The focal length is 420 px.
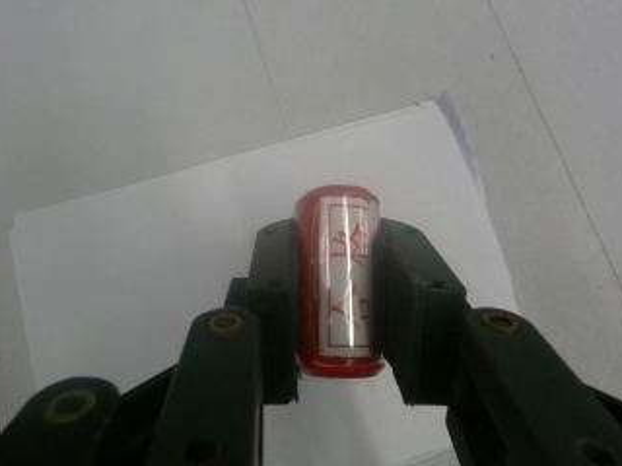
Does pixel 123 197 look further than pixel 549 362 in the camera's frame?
Yes

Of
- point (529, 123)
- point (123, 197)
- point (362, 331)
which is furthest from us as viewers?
point (529, 123)

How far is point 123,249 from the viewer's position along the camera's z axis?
0.429ft

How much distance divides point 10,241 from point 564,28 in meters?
0.212

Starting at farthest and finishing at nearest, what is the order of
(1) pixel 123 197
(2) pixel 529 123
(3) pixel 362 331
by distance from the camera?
(2) pixel 529 123
(1) pixel 123 197
(3) pixel 362 331

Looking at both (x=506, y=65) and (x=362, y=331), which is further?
(x=506, y=65)

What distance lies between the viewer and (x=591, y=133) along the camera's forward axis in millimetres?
156

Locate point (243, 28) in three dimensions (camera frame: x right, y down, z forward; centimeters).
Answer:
(-2.5, -7.5, 15.4)

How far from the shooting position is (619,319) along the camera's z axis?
141 mm

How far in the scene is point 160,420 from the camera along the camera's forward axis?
5.0cm

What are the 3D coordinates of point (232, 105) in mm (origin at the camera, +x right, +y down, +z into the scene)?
(-28, -44, 146)

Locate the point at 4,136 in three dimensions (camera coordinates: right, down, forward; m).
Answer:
(-0.102, -0.032, 0.136)

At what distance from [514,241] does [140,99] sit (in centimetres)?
13.6

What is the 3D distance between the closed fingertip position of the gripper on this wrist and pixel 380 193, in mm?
39

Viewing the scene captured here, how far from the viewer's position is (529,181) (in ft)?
0.490

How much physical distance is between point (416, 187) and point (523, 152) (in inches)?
1.69

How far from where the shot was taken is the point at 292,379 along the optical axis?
0.077 m

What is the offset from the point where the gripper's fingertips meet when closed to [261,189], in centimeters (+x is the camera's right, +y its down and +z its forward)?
(-2.2, -2.1, 2.6)

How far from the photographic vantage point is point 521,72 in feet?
0.522

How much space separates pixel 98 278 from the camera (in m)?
0.128

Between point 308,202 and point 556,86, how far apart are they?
12.0cm

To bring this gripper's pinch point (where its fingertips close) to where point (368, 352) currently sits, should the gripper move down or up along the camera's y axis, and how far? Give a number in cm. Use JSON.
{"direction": "down", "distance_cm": 1.8}

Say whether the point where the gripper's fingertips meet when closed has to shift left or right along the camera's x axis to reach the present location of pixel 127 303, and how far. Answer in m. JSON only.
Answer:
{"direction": "left", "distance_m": 0.062}

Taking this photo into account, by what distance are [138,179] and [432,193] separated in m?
0.098

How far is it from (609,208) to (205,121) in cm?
14.4

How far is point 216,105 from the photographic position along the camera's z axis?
0.146 meters
